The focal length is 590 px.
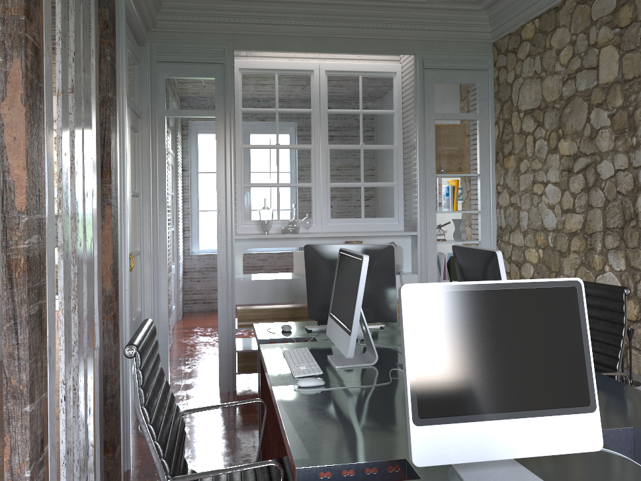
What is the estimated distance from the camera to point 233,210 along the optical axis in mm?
4553

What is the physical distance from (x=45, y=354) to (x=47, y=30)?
1.07 metres

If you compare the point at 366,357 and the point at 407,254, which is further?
the point at 407,254

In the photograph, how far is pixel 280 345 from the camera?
2928 millimetres

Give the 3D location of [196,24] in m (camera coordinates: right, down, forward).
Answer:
(-0.95, -1.64, 4.36)

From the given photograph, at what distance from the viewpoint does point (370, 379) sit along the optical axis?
2326 millimetres

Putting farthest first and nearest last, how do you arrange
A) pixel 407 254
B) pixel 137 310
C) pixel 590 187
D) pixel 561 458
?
1. pixel 407 254
2. pixel 137 310
3. pixel 590 187
4. pixel 561 458

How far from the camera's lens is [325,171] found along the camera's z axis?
5.00 metres

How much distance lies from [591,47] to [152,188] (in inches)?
125

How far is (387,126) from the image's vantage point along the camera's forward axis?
16.7ft

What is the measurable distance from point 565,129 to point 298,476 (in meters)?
3.18

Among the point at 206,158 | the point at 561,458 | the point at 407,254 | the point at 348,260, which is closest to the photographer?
the point at 561,458

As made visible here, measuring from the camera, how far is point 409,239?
501cm

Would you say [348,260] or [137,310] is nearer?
[348,260]

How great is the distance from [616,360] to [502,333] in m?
1.55

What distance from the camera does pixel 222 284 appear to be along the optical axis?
457 cm

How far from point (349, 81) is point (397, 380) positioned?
3.32 m

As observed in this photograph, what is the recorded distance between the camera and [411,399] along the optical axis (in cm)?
139

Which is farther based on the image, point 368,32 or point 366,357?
point 368,32

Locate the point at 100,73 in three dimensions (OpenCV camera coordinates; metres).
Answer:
(-1.08, -0.82, 2.83)

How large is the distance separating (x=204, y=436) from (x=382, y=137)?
2.83 m

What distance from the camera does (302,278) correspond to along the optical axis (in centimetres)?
468

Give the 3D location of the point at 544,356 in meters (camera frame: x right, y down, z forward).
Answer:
(0.55, 0.28, 1.46)
